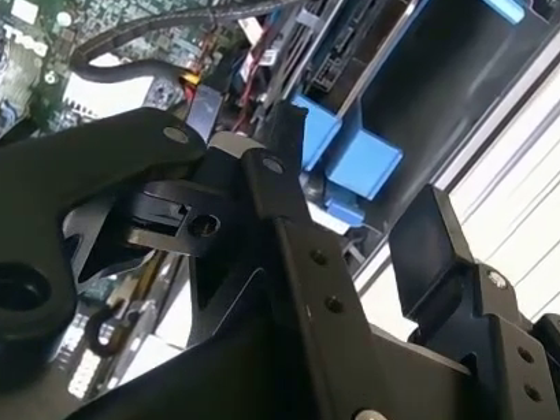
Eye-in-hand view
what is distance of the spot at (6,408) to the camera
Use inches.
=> Its depth is about 2.6 inches.
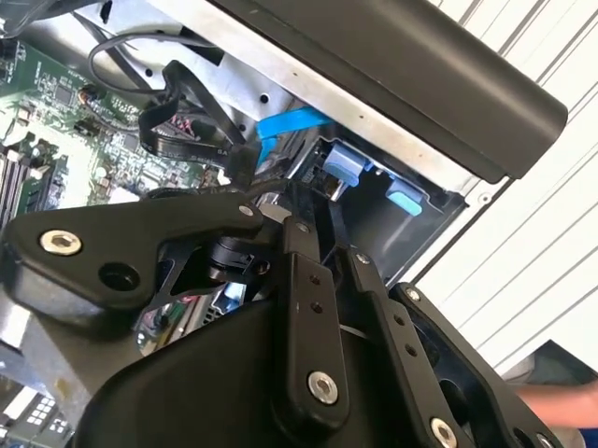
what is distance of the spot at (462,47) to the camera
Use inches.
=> Its depth is about 4.9 inches.
